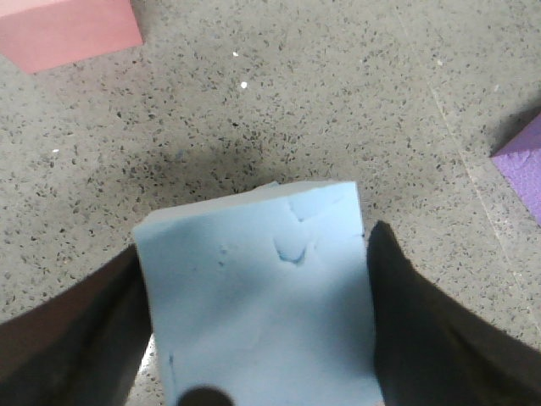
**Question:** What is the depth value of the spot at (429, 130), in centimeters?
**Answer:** Approx. 25.1 cm.

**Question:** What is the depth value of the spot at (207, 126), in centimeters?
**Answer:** Approx. 22.8 cm.

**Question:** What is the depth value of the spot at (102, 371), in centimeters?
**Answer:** Approx. 8.5 cm.

